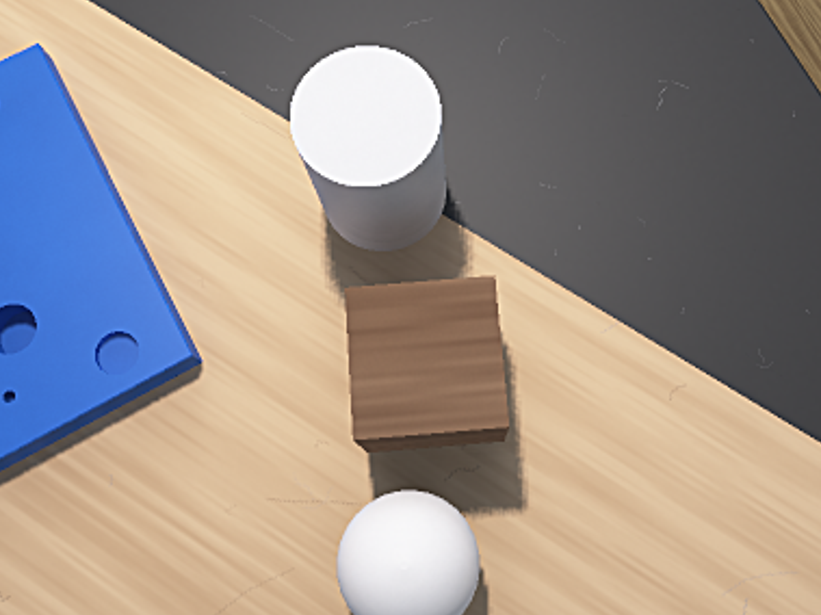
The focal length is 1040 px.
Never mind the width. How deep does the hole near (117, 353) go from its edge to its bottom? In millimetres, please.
3
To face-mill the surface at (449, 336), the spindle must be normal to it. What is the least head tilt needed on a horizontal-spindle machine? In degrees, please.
90
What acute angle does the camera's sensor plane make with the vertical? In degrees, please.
77
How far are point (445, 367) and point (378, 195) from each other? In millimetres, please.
54
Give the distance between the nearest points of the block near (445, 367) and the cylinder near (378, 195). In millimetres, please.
23
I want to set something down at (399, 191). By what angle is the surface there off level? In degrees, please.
90
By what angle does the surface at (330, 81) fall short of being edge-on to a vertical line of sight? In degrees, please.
90
